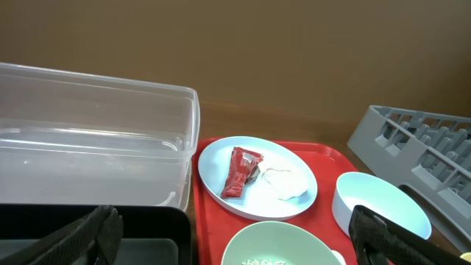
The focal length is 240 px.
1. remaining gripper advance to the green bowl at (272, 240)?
4.5 inches.
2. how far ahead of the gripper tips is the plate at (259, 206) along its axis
7.0 inches.
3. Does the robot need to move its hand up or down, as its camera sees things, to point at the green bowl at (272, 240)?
Down.
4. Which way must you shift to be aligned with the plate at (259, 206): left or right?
Right.
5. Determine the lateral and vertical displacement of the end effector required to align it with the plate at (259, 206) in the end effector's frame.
1.3 inches to the right, 6.3 inches down.
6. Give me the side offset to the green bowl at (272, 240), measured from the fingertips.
1.6 inches to the right.
